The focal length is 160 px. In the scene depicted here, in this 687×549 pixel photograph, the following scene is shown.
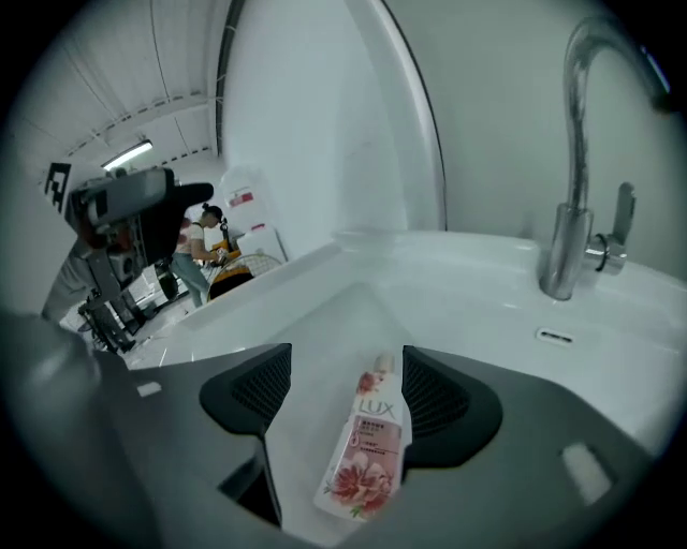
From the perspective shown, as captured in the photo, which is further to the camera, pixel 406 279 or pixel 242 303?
pixel 242 303

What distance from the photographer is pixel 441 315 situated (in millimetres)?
198

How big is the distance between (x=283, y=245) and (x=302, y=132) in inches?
32.62

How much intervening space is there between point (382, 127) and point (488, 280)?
314 mm

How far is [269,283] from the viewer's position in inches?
13.63

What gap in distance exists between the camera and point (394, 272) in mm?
278

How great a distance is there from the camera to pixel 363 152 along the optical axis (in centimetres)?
30.5

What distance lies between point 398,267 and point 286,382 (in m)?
0.253

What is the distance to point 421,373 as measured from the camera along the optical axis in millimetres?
64

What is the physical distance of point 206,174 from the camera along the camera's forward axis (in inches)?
99.58

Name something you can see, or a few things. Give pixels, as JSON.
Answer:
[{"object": "bottle", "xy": [369, 445]}]

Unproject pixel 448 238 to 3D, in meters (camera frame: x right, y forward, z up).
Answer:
(0.174, 0.241, 0.051)

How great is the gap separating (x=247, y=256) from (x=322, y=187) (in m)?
0.835

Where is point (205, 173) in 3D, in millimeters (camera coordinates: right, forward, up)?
(-2942, 2511, 2048)

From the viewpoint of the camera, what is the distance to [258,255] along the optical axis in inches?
41.12

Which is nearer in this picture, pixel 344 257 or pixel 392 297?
pixel 392 297

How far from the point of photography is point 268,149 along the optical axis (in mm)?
674
